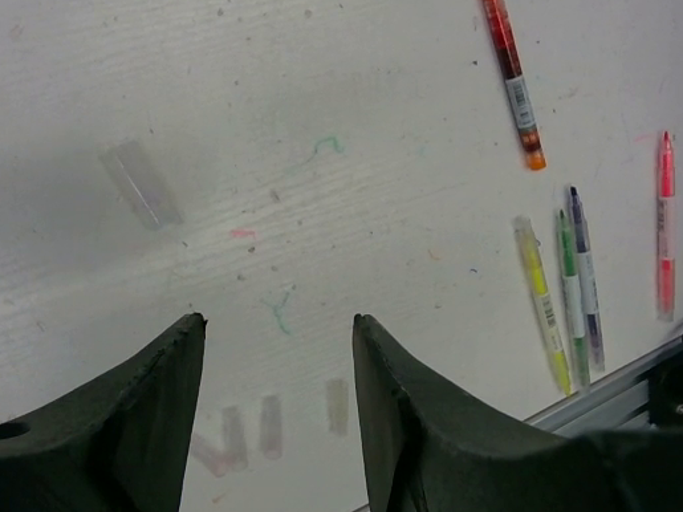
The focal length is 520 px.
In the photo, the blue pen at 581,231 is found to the right of the gripper.
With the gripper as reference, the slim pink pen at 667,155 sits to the right.
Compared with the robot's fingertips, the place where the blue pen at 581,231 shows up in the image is higher.
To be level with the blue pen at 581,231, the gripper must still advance 14 cm.
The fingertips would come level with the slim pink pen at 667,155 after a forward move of 19 cm.
